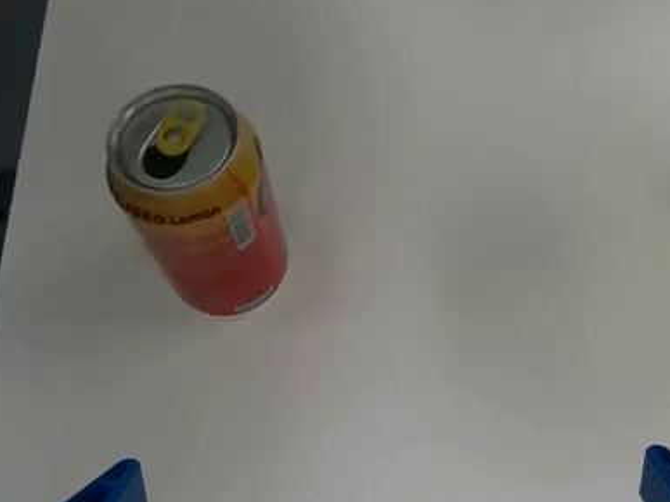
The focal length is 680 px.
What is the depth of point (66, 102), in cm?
43.2
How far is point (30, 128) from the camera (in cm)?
42.3
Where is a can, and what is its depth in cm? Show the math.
Pixel: (194, 199)
Edge pixels: (142, 239), (261, 159)
Size in the image = √((261 - 142)² + (239 - 159)²) = 143 px
Physical size ≈ 6.2 cm
Distance from the camera = focal length × physical size / size in the image = 680 × 6.2 / 143 = 29.5 cm
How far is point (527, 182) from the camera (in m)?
0.422
